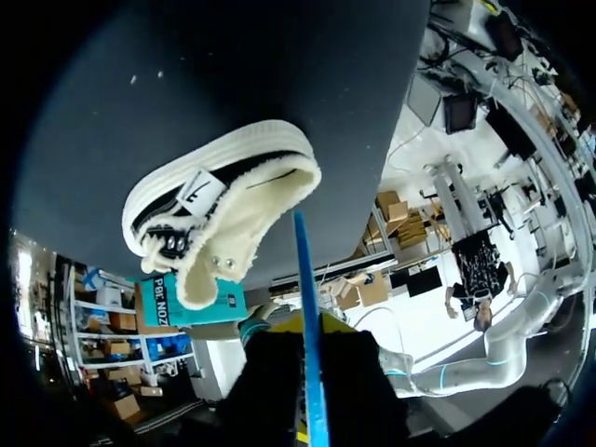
In the actual world, the point at column 404, row 235 is how far from the shoebox located at column 225, row 307, in inches? Format: JSON Answer: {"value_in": 108.8}
Depth check: is the shoe located at column 219, row 219 in front of the shoebox located at column 225, row 307 from the camera's point of view? Format: JSON Answer: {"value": true}
Find the distance between the shoe located at column 219, row 219 and the point at column 197, row 150. In inches, please. Format: JSON Answer: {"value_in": 3.0}
Tell me how far into the scene the point at column 197, row 150 sits, measured from the camera. In inches, please. Format: JSON Answer: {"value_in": 5.7}
Of the point at column 223, row 276 and the point at column 387, row 167, which is a longer way from the camera? Format: JSON Answer: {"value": "point at column 387, row 167"}
Now determine: the point at column 404, row 235 or the point at column 212, row 286, which is farther from the camera? Format: JSON Answer: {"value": "point at column 404, row 235"}
I'd like the distance from the camera to the point at column 377, row 286. In inches, please. Format: JSON Answer: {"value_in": 69.3}
Not the pixel distance, the real one: how far is the point at column 223, row 276 from the point at column 430, row 353, in inches? Format: JSON Answer: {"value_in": 155.4}
